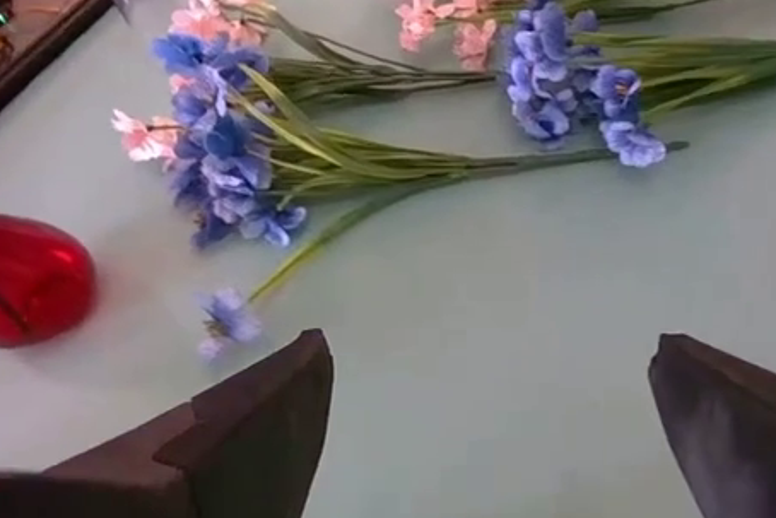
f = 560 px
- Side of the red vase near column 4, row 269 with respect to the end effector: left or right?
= left
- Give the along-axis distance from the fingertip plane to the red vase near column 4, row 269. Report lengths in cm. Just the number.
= 15.1
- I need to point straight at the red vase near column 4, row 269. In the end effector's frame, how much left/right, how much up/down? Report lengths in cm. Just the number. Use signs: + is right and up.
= [-22.5, -4.1]
